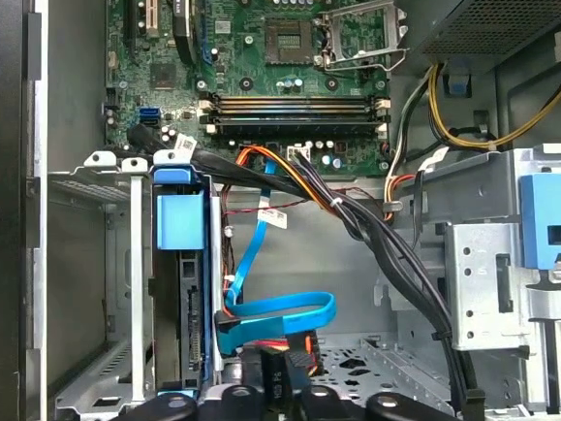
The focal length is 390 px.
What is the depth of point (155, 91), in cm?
32.7
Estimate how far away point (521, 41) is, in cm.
29.1
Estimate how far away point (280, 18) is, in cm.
33.5
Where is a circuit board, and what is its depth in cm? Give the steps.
Position in the image: (258, 40)
Endpoints: (108, 78), (387, 80)
Size in the image = √((387 − 108)² + (80 − 78)²) = 279 px
Physical size ≈ 24.2 cm
Depth = focal length × physical size / size in the image = 390 × 24.2 / 279 = 33.8 cm
